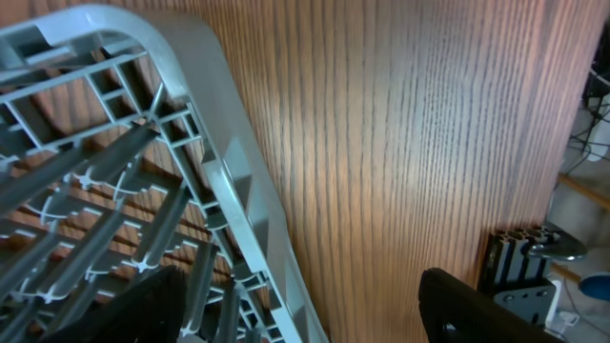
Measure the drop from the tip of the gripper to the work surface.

160 mm

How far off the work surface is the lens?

235 mm

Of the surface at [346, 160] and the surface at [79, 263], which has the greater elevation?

the surface at [79, 263]

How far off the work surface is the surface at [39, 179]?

34 mm

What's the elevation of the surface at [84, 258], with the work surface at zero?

40 mm

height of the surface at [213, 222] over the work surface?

16 mm

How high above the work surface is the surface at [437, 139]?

0 mm

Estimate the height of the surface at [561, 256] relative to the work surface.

33 mm

